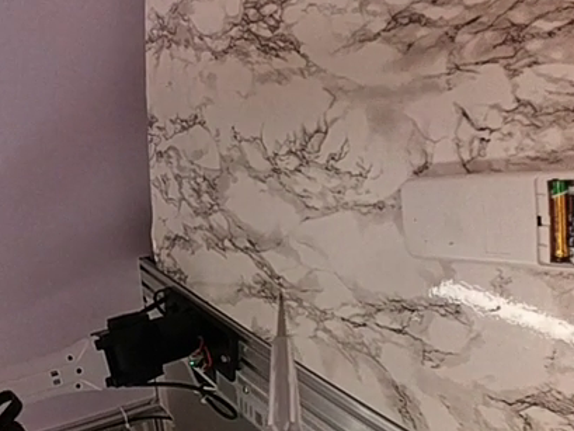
1. whats closer to the camera the point at (221, 343) or the point at (289, 98)
1: the point at (289, 98)
2: the point at (221, 343)
1
2. Farther one, the point at (484, 152) or the point at (134, 155)?
1: the point at (134, 155)
2: the point at (484, 152)
1
3. What's the spatial distance between the point at (134, 155) and the point at (484, 152)?
1: 37.1cm
2: 98.6cm
3: 60.4cm
3
4. which of the point at (0, 218) and the point at (365, 136) does the camera see from farther away
1: the point at (0, 218)
2: the point at (365, 136)
1
